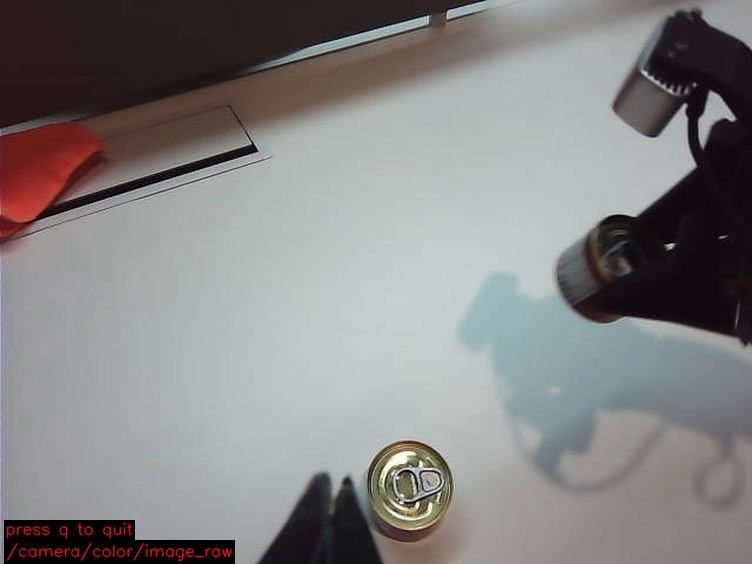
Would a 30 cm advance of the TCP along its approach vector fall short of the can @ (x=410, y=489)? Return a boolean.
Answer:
False
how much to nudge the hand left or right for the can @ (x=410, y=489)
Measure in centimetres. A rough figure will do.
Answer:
2 to the right
